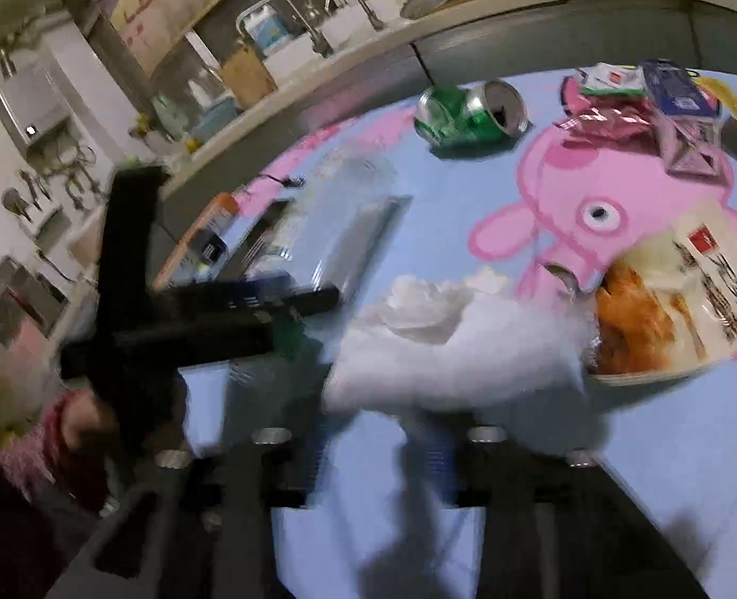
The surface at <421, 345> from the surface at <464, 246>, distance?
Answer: 12.7 centimeters.
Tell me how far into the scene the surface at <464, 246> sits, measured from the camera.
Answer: 21.5 centimeters.
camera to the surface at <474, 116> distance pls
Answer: 23.9 centimeters.
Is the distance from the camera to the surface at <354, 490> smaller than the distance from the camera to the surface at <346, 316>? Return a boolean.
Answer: True
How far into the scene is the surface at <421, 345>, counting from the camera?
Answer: 10.9 centimeters.
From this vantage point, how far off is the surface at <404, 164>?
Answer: 33.7 centimeters.
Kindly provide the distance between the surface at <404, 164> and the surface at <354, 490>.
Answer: 31.5 centimeters.
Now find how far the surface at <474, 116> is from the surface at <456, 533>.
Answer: 29.5 centimeters.
